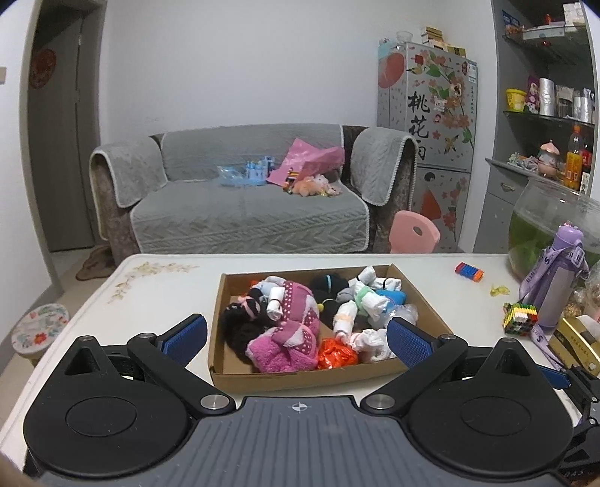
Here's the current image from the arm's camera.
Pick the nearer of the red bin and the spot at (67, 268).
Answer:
red bin not found
Estimate the distance from the camera to the spot at (310, 49).
Answer:
1.50 m
At which pixel can you see a multicoloured block cube, and how far away, in m?
Answer:
(518, 318), 0.36 m
Quick check: how far is the spot at (125, 174) from the spot at (453, 203)?
Answer:
1.84 m
